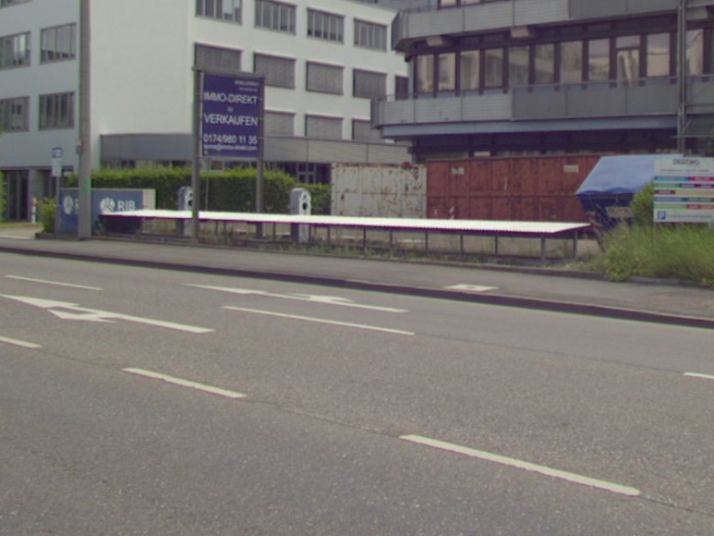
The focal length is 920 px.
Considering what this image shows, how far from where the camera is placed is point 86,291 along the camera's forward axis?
12.7 m

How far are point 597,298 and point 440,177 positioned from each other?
1908 cm

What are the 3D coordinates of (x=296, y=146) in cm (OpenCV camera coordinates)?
(-318, -627, 4884)

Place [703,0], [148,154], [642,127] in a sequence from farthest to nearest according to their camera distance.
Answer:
1. [148,154]
2. [642,127]
3. [703,0]

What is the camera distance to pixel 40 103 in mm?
52455

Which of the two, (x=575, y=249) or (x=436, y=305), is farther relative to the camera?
(x=575, y=249)

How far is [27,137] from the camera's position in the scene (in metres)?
53.3

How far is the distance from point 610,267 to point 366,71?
5562 cm

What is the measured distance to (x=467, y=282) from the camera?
1389 cm

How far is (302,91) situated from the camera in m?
63.5

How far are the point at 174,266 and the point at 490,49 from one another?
2340 cm

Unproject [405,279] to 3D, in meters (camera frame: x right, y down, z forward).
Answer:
(0.78, 0.16, 14.41)

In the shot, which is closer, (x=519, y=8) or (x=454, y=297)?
(x=454, y=297)

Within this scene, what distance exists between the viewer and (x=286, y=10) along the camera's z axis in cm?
6374

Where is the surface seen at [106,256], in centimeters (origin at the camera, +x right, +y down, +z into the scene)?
(-533, -27, 2017)

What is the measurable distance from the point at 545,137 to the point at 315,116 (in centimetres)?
3172

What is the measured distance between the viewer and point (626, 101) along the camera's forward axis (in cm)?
3235

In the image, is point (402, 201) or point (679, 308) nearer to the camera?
point (679, 308)

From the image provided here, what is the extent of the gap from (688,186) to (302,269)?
6464 millimetres

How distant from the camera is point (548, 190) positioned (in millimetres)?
28141

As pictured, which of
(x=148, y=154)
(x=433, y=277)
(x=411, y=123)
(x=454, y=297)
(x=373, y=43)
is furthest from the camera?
(x=373, y=43)

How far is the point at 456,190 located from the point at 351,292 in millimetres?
17229

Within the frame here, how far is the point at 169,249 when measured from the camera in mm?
20421
